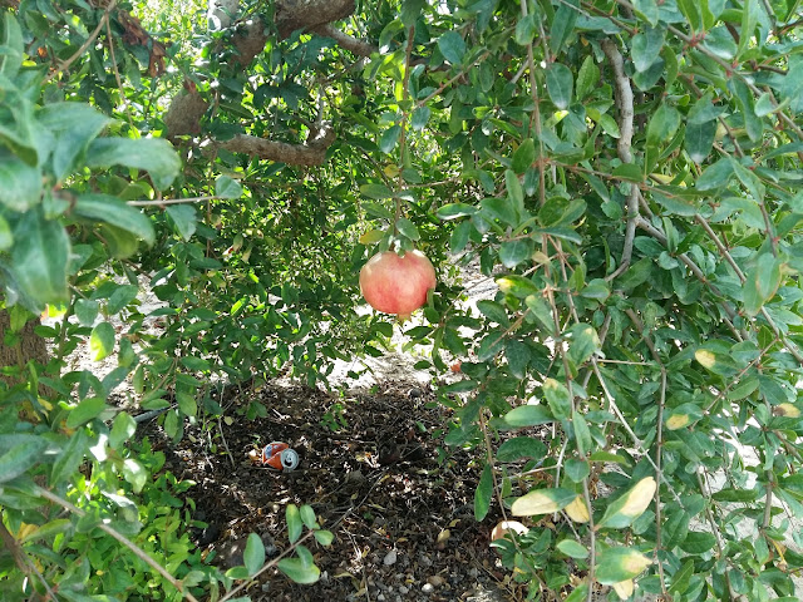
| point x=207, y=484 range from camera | 1.755 metres. |
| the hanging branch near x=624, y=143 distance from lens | 0.780 metres. |
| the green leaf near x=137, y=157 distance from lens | 0.462 metres. |
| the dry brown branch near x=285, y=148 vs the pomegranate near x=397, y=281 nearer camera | The pomegranate. |
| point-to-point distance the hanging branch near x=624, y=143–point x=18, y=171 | 0.545 metres. |
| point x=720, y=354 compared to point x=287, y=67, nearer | Point x=720, y=354. |
